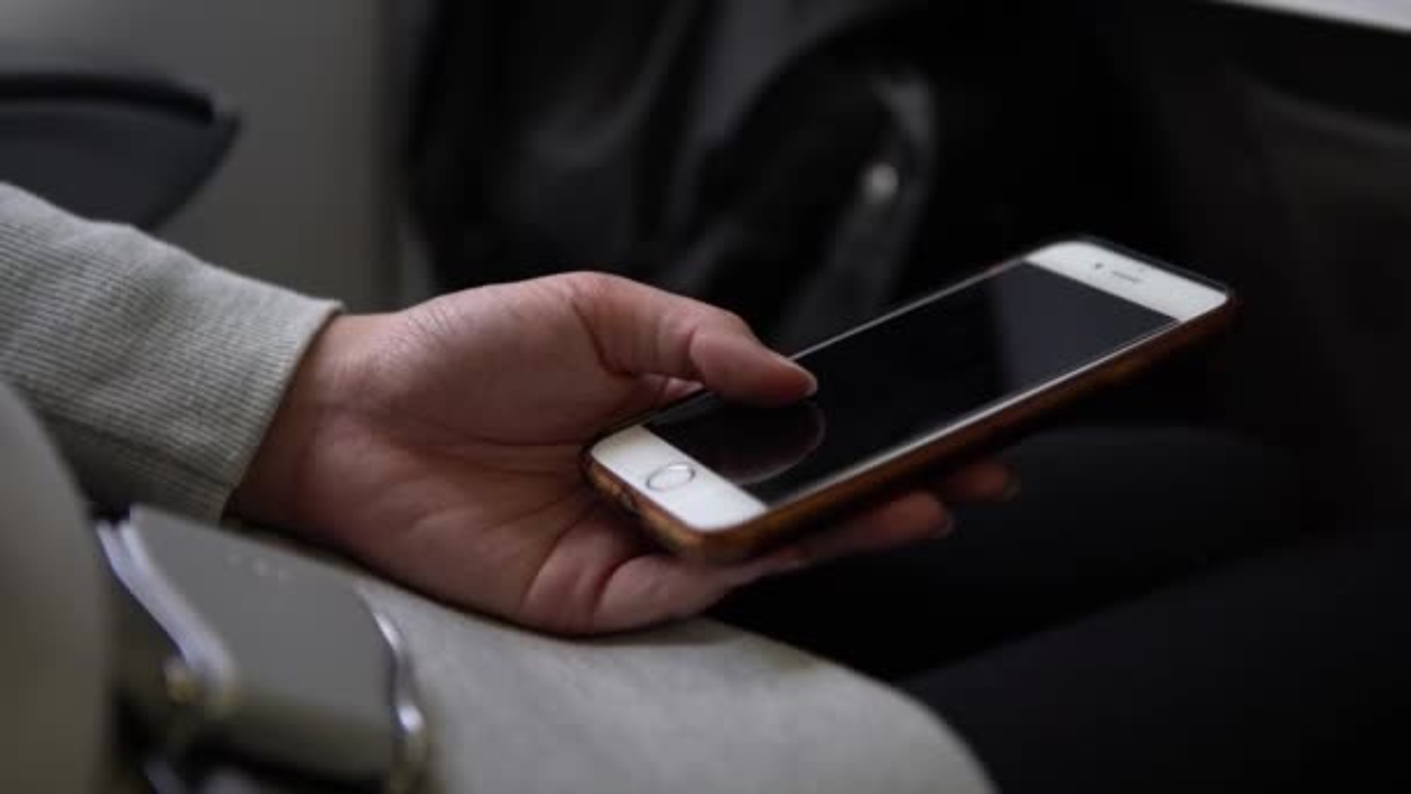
(1) Tell me by how much the white smartphone located at column 906, row 398 is farther from the camera than the spot at pixel column 268, row 651.
Solution: Just about 103 mm.
(2) How far is the spot at pixel column 15, row 609 from where the picture was taken?
Solution: Somewhere near 341 mm.
(3) Q: distance between the spot at pixel column 15, row 609 and the white smartphone located at column 906, row 398?
Solution: My estimate is 196 mm.
(4) Depth reading at the spot at pixel column 1247, row 602?
Solution: That's 481 mm.
(5) How far is the spot at pixel column 1330, row 651 from where the picture was taken?
Solution: I'd estimate 465 mm.
